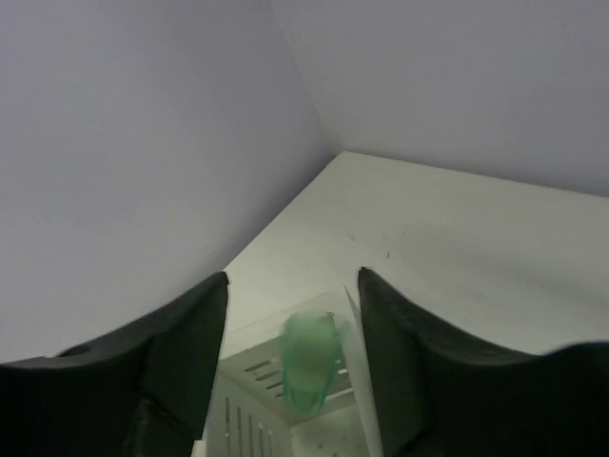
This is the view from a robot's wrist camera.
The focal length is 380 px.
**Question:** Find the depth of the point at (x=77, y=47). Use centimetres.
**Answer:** It's about 32.7 cm away.

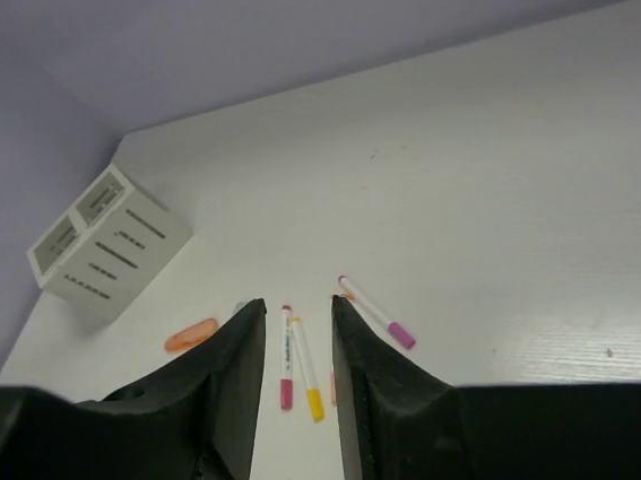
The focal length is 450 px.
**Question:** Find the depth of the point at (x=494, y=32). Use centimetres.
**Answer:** It's about 64.9 cm away.

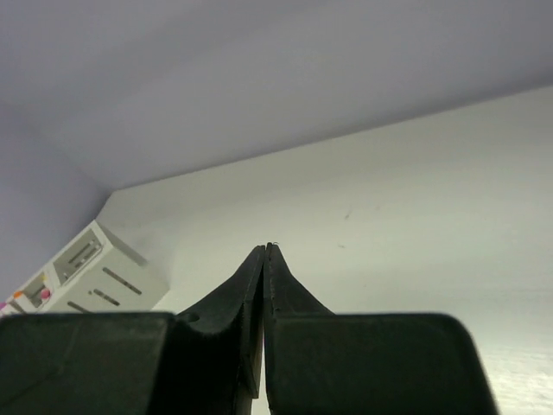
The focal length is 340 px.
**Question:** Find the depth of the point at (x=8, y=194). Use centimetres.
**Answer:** It's about 68.8 cm away.

